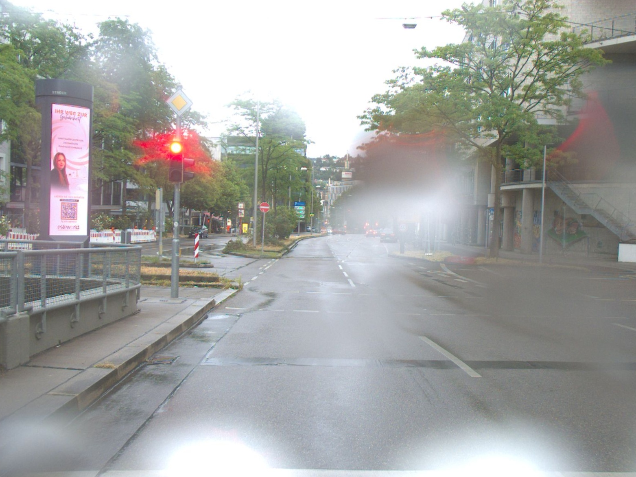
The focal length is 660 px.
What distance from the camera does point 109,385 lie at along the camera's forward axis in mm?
6498

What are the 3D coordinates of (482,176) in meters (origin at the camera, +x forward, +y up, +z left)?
(66.70, 6.02, -16.82)

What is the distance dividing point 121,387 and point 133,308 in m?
4.16

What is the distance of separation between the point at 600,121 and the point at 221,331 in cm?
3883

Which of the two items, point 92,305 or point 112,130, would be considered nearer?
point 92,305

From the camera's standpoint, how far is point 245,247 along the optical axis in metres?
42.8

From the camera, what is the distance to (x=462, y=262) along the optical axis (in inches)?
1452

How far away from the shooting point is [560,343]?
9.76 metres

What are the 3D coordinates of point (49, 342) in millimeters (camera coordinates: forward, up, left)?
(7574, -1131, 3066)

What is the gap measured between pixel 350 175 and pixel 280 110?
929cm

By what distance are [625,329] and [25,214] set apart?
4233cm

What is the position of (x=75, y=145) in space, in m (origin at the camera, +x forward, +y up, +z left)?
(17.65, 2.35, 6.46)

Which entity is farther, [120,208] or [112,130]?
[120,208]

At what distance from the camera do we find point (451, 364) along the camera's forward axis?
7937 millimetres

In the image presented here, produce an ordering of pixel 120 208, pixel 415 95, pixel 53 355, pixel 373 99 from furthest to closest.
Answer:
pixel 120 208 > pixel 373 99 > pixel 415 95 > pixel 53 355

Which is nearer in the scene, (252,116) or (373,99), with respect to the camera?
(373,99)

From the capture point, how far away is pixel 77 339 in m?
8.41

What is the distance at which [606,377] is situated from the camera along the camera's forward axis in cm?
731

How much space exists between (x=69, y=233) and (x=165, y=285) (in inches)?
115

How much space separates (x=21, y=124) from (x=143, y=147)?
27.7 m

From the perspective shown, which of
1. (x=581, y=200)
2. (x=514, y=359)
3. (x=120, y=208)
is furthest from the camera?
(x=120, y=208)

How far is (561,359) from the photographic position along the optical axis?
834 cm

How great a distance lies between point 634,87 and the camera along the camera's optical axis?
42.2m
